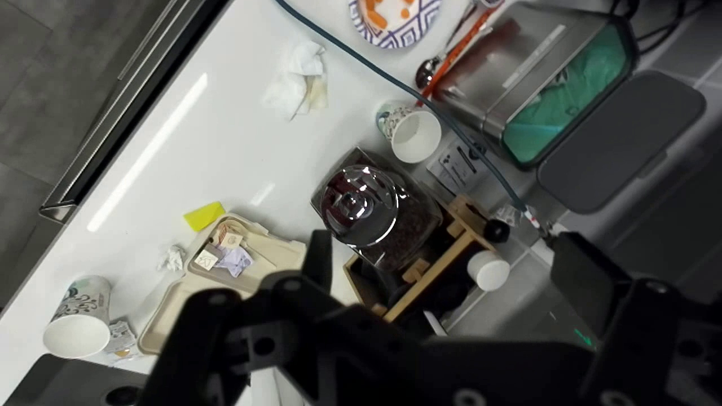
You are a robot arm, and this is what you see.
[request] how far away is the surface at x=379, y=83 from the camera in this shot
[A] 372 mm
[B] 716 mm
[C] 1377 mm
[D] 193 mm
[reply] [B] 716 mm
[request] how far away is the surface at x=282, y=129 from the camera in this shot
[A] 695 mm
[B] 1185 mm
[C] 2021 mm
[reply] [A] 695 mm
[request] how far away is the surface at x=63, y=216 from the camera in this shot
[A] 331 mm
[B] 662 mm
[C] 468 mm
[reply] [B] 662 mm
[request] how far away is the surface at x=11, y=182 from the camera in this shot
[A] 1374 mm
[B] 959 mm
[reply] [A] 1374 mm
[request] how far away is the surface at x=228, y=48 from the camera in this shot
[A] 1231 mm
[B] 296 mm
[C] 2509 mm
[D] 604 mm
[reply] [D] 604 mm
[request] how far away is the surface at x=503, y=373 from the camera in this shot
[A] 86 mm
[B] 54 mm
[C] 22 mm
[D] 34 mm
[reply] [A] 86 mm
